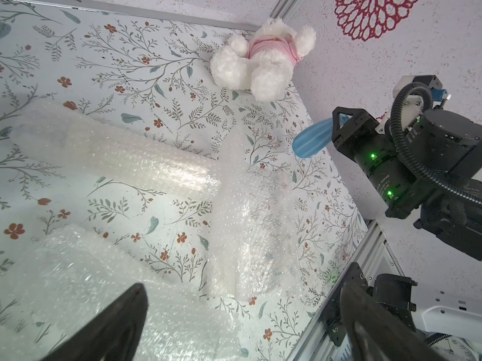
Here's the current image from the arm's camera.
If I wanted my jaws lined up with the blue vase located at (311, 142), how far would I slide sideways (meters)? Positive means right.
0.132
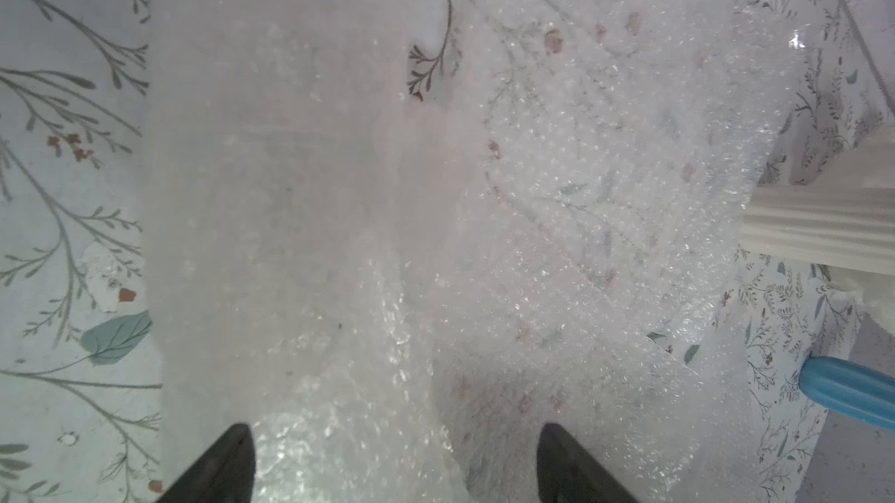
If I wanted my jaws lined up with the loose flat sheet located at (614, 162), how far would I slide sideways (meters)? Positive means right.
0.146
